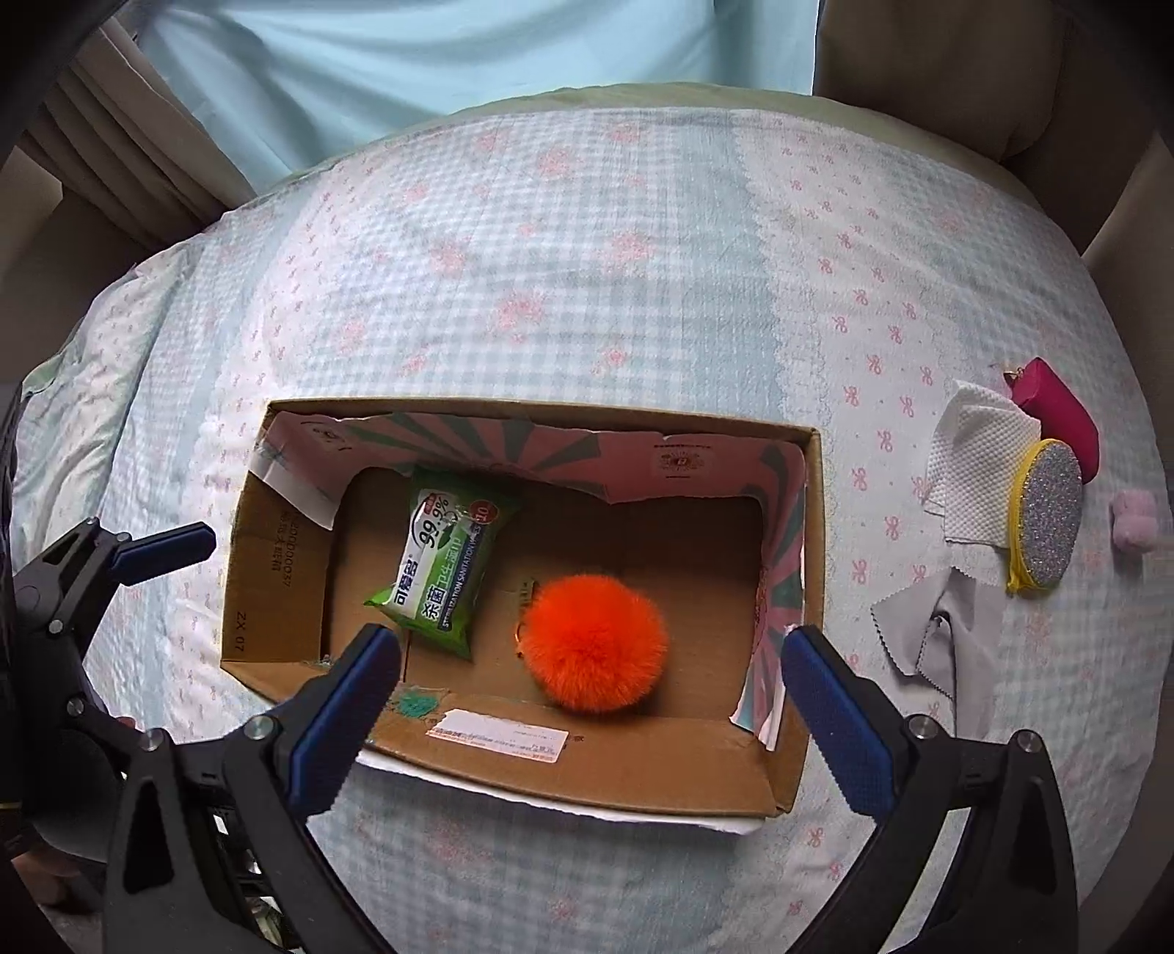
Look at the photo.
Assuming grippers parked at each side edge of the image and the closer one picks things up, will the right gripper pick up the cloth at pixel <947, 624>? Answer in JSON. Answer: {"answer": "yes"}
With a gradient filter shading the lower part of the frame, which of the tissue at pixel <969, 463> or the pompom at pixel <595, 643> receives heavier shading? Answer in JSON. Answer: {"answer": "the pompom"}
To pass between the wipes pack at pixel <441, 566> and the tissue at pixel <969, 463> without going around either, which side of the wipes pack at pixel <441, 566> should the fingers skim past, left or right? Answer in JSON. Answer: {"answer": "right"}
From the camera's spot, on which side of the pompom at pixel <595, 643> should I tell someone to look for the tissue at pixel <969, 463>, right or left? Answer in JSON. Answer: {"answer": "right"}
